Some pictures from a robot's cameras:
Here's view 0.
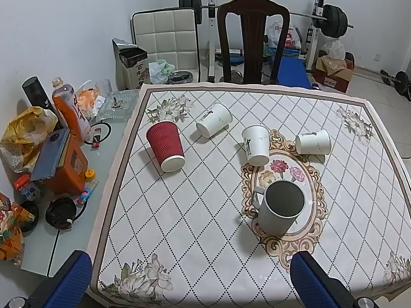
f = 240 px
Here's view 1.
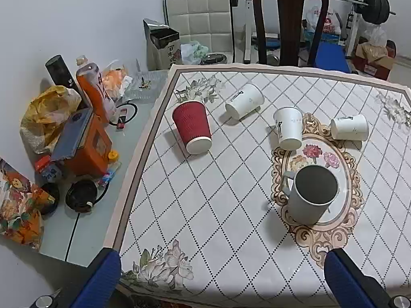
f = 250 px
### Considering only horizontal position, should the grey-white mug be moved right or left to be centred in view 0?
Left.

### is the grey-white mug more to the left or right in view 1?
Right.

